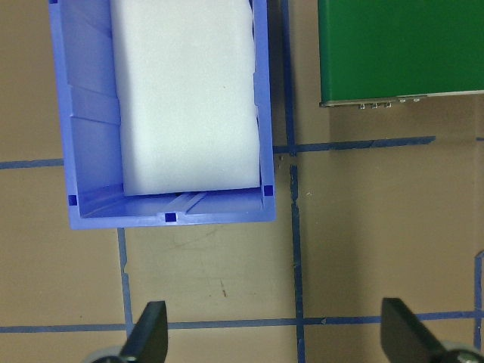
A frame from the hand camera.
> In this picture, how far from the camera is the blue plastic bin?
36.2cm
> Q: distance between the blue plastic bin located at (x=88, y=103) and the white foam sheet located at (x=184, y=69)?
12.1cm
